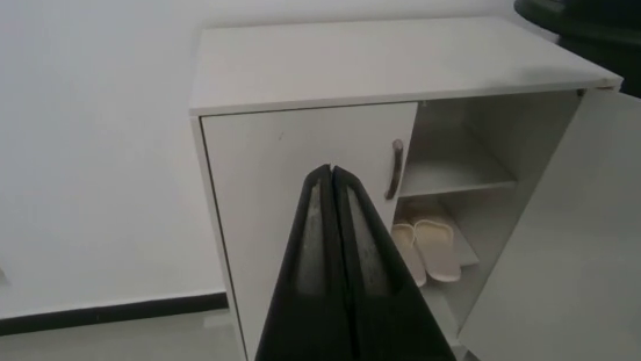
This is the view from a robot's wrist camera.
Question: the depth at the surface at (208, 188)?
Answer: 0.424 metres.

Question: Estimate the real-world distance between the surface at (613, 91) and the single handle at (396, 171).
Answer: 0.272 metres.

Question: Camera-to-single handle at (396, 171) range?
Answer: 0.479 metres.

